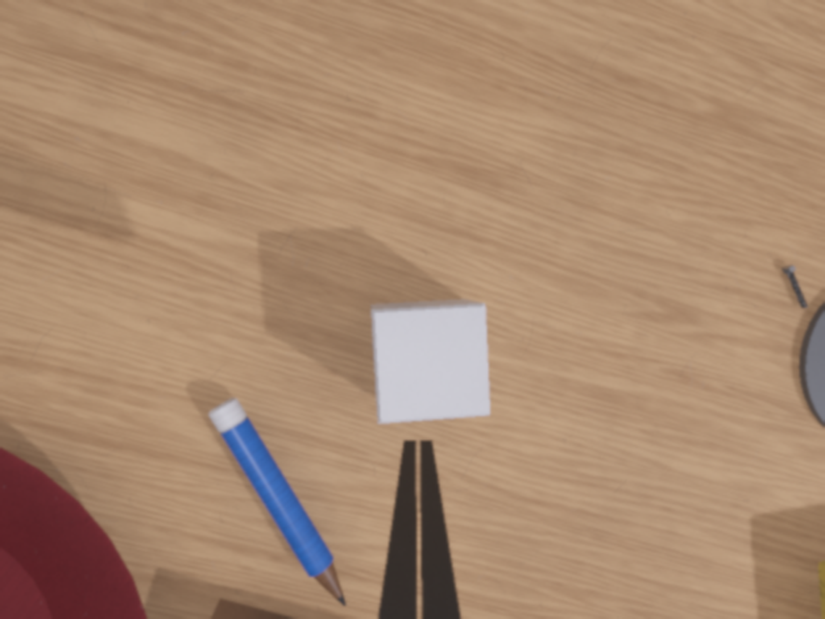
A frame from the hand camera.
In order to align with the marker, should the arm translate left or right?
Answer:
I'm going with left.
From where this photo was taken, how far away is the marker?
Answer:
21.6 cm or so.
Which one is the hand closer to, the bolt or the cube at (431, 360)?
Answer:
The cube is nearest.
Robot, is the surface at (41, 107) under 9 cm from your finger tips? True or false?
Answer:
False.
